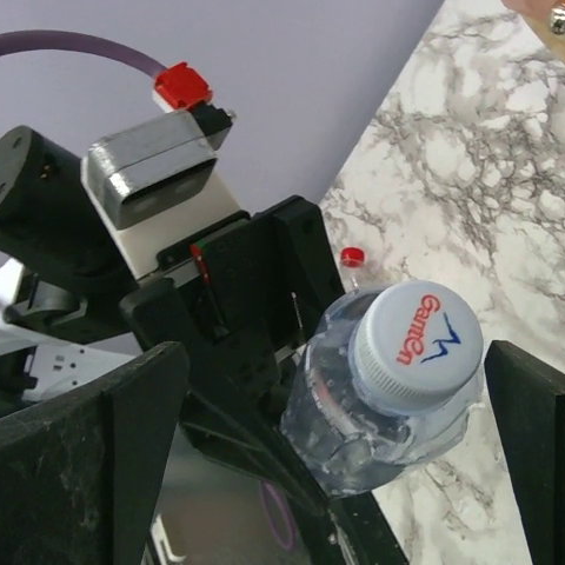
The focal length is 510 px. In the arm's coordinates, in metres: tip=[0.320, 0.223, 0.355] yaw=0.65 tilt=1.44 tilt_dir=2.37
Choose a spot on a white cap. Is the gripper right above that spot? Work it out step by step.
White cap: at (414, 341)
Where the gripper would land: (345, 352)
Error right in the image ≈ 0.029 m
Error up in the image ≈ -0.005 m, after correcting for the viewing angle (in raw pixels, the point is above the landing spot)
Image right, in the arm's axes = (cos(yaw), sin(yaw)) = (cos(0.65), sin(0.65)) = (0.796, 0.605)
Image up, in the arm's axes = (-sin(yaw), cos(yaw)) = (-0.605, 0.796)
Move = error right · image right + error up · image up = 0.029 · (0.796, 0.605) + (-0.005) · (-0.605, 0.796) = (0.026, 0.014) m
Goal = tip + move = (0.320, 0.223) + (0.026, 0.014) = (0.346, 0.237) m
Length of the move = √(0.026² + 0.014²) = 0.030 m
Lined up (within 0.02 m)? 0.030 ≥ 0.02, so no
